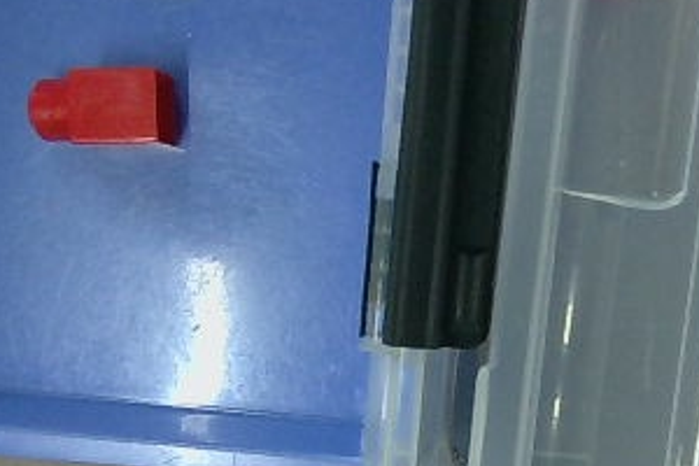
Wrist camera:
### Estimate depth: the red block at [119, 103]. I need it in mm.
roughly 456 millimeters

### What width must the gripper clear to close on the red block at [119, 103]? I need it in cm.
roughly 3.1 centimeters

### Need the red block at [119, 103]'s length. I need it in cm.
roughly 6.3 centimeters

